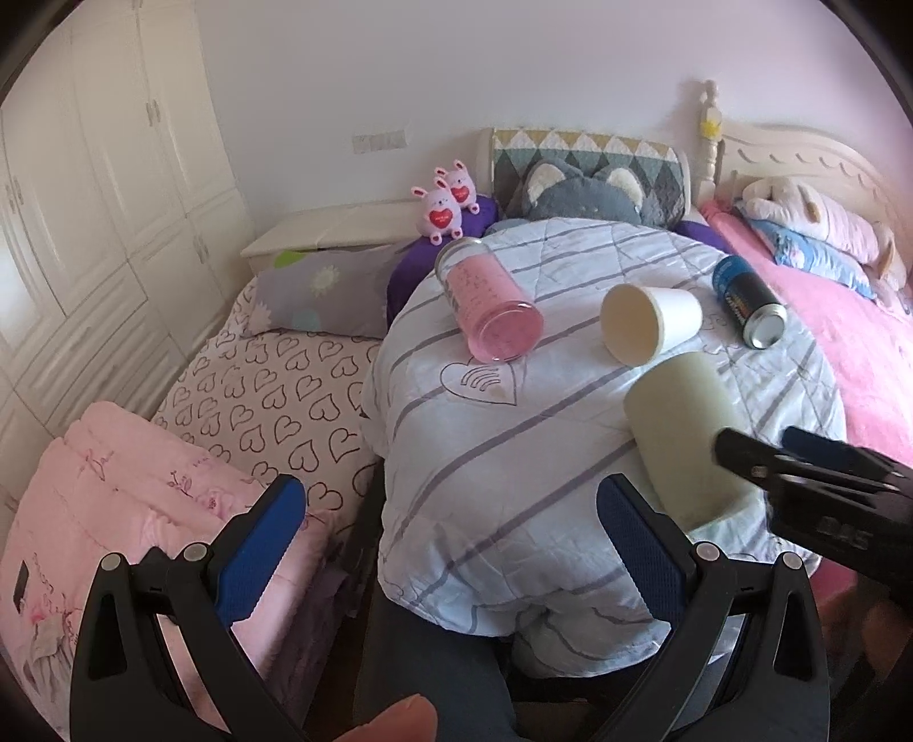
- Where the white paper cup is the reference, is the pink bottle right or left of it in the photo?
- Left.
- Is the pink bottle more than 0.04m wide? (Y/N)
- Y.
